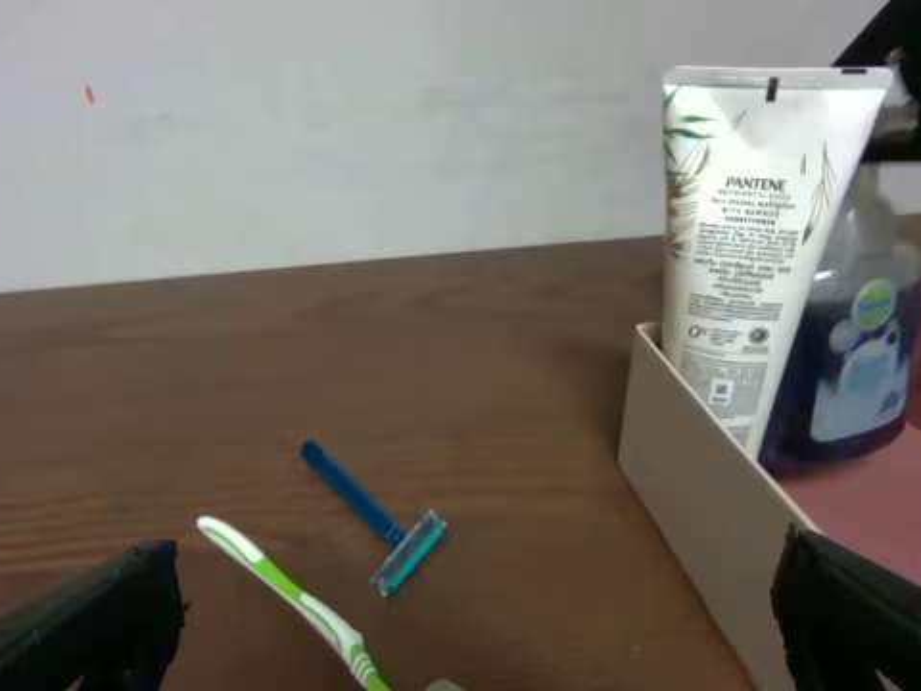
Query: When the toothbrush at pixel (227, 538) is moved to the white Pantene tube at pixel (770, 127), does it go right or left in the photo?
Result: right
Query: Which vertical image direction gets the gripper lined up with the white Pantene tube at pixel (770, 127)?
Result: up
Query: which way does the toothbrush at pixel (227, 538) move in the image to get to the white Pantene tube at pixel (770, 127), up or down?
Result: up
